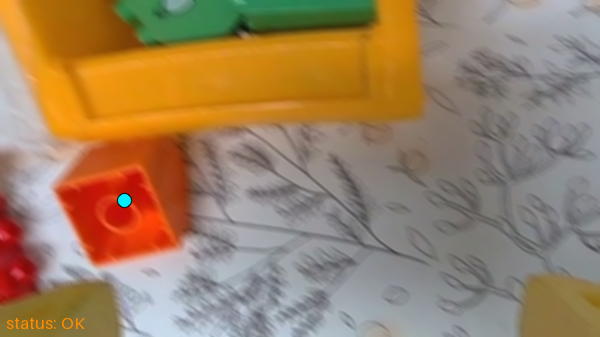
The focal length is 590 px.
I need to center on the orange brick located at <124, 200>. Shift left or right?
left
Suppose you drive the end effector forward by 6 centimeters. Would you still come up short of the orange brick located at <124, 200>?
yes
